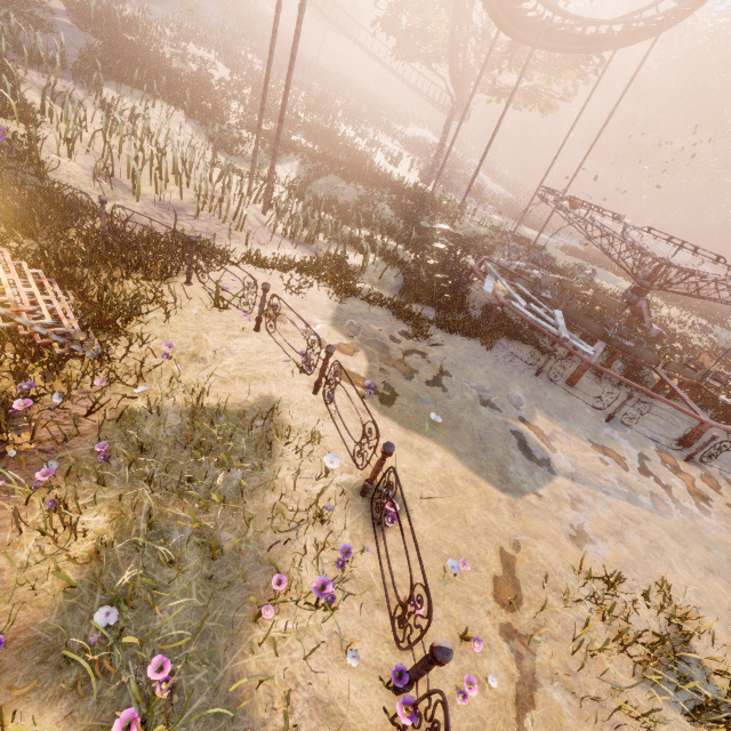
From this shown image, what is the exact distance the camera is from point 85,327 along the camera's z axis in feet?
18.1

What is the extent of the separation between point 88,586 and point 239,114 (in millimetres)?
26180

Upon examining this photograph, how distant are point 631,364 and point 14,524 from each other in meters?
15.9

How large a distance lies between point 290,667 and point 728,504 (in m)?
9.97

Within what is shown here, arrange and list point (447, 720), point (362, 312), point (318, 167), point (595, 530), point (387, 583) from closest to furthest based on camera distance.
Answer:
point (447, 720), point (387, 583), point (595, 530), point (362, 312), point (318, 167)

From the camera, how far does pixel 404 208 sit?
2081cm

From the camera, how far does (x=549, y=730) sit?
3438 mm

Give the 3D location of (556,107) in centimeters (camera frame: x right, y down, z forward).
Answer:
(1564, -2105, 2988)

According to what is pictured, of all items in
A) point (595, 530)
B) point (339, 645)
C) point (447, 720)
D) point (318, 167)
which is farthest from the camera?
point (318, 167)

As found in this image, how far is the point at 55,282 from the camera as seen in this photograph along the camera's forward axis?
5.86 meters

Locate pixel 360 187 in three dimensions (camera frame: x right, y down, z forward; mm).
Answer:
(-289, -9969, 20516)

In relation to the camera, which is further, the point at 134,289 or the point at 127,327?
the point at 134,289

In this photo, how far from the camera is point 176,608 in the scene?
3.33 meters

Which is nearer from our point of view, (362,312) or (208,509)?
(208,509)

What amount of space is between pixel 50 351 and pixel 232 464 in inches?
122

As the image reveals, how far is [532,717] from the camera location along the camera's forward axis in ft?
11.4

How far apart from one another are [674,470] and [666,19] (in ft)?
71.7

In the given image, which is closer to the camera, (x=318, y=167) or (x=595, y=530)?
(x=595, y=530)

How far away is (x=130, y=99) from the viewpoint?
14906 mm

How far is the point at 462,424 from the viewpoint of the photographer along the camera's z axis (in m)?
7.00

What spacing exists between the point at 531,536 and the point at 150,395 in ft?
19.3

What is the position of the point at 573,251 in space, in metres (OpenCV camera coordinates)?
(17.31, -9.44, 30.34)

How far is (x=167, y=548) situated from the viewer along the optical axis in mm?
3713
